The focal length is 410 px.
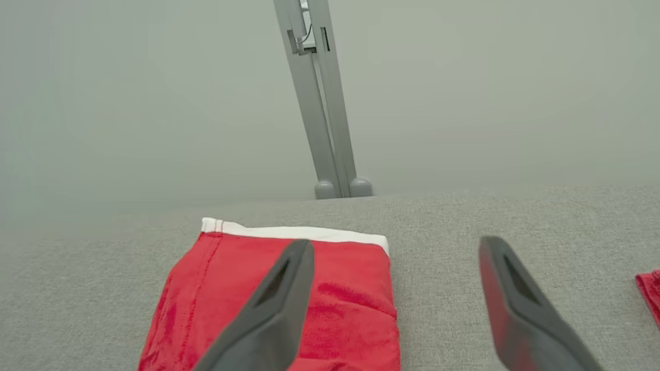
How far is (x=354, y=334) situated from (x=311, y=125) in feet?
1.76

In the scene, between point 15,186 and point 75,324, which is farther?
point 15,186

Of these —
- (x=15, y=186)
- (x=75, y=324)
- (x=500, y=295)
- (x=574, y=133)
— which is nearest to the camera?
(x=500, y=295)

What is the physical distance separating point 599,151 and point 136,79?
2.643ft

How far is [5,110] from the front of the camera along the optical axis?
842mm

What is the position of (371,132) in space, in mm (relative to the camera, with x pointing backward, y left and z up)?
(-727, -73, 92)

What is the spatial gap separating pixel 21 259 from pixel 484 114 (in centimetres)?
65.5

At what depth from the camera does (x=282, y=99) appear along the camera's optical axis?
0.73 meters

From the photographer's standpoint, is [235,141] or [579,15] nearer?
[579,15]

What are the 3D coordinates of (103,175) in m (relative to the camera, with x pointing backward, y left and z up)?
(-0.878, 0.450, 0.018)

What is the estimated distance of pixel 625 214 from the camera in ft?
1.17

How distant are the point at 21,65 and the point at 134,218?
479 mm

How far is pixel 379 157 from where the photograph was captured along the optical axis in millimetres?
748

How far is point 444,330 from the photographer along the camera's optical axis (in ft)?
0.90

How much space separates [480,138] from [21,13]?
2.585ft

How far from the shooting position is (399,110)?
0.70 meters

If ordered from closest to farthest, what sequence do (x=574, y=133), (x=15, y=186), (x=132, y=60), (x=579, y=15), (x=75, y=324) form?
(x=75, y=324)
(x=579, y=15)
(x=574, y=133)
(x=132, y=60)
(x=15, y=186)

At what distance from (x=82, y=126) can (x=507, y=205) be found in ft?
2.55

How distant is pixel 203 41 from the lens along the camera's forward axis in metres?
0.70

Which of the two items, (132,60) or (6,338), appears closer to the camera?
(6,338)

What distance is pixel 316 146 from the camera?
29.92 inches

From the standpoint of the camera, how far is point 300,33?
2.192 feet

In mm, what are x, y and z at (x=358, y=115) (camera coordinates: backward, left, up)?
(-716, -49, 118)
